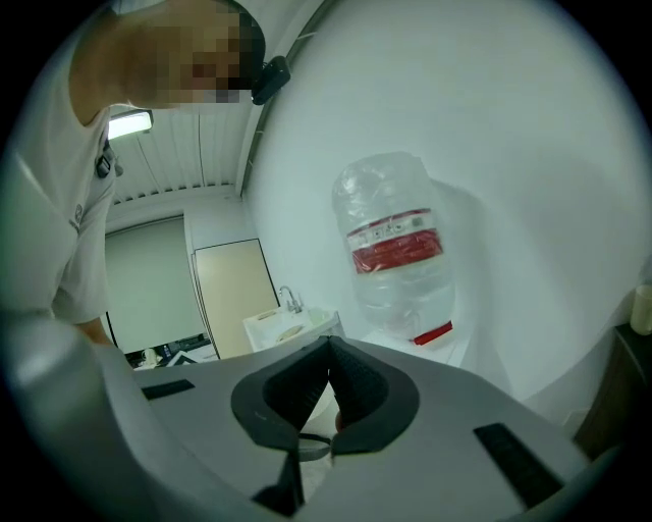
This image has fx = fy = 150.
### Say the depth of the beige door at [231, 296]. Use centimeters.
161.4 centimeters

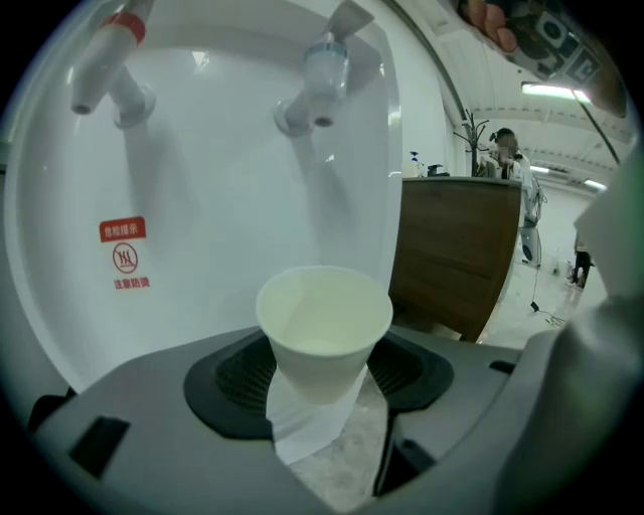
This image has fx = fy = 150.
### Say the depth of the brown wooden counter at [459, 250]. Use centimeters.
44.4 centimeters

